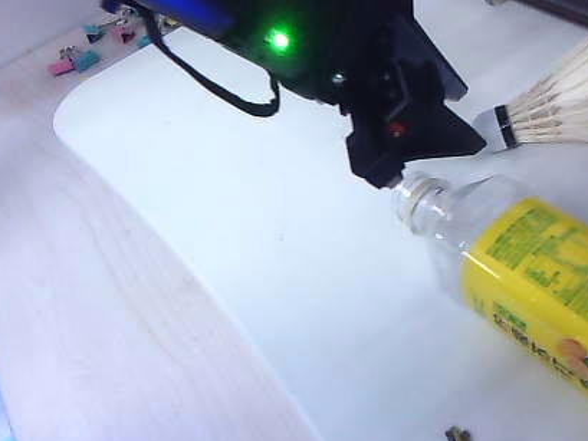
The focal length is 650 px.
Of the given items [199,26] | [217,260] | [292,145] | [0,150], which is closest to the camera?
[199,26]

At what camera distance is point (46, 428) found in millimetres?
432

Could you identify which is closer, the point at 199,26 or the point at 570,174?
the point at 199,26

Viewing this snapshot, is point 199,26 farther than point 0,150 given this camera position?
No

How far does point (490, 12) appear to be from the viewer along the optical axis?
0.502 m

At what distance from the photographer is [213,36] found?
0.284 meters

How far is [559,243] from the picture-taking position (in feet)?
0.905

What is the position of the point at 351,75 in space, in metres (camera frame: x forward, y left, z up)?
(0.300, -0.027, 0.067)

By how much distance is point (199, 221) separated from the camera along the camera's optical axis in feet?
1.438

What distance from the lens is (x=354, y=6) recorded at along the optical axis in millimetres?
283

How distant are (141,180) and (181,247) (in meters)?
0.083

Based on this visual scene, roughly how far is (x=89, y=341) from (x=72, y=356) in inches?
0.59

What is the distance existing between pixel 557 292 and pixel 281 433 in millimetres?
191

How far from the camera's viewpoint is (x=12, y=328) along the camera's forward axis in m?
0.499

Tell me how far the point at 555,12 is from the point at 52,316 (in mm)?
427

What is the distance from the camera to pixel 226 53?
565 mm

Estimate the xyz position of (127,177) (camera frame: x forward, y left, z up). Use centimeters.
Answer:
(49.1, 12.2, 3.2)

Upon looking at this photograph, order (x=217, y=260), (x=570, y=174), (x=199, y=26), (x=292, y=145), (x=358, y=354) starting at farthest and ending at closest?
(x=292, y=145)
(x=217, y=260)
(x=570, y=174)
(x=358, y=354)
(x=199, y=26)

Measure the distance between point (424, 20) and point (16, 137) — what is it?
410 millimetres

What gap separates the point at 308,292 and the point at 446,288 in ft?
0.265

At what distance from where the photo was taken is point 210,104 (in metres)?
0.523

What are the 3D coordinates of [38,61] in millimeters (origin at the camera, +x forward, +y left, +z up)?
(753, 283, 177)

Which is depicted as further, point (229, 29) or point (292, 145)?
point (292, 145)
